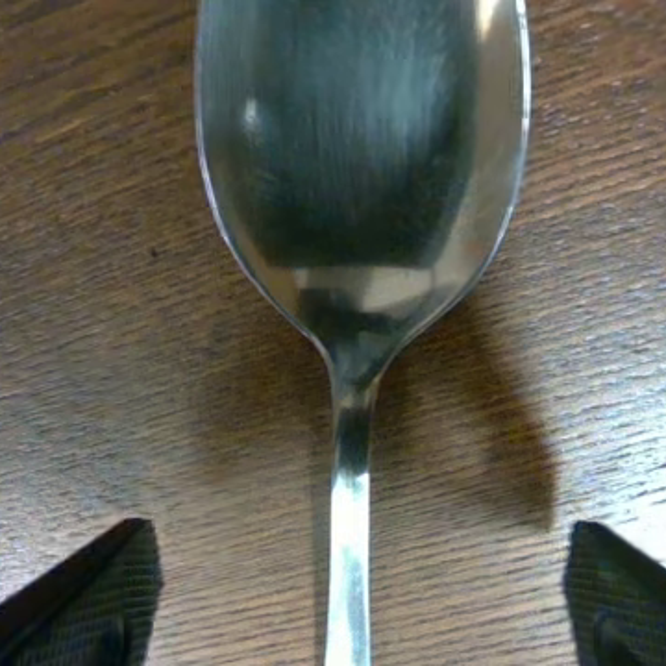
Lining up the fingers on the spoon means moving them 0.1 centimeters to the right and 6.7 centimeters up.
To be level with the spoon, the gripper must still advance 0.8 centimeters.
